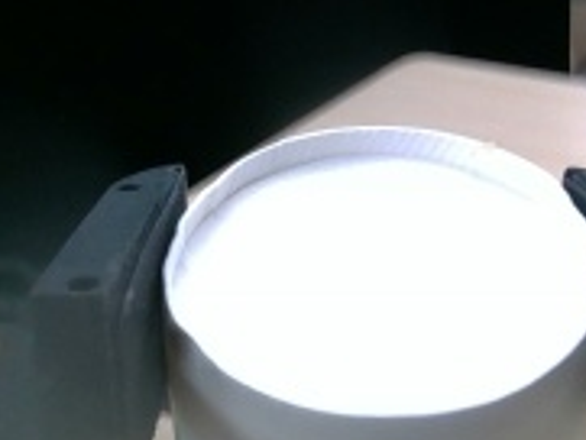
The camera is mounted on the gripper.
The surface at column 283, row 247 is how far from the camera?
0.090m

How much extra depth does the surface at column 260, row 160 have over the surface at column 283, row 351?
0.029m

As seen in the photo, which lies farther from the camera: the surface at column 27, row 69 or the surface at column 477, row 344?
the surface at column 27, row 69

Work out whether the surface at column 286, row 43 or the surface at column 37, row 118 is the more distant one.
the surface at column 286, row 43

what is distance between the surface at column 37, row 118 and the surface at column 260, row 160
0.956m

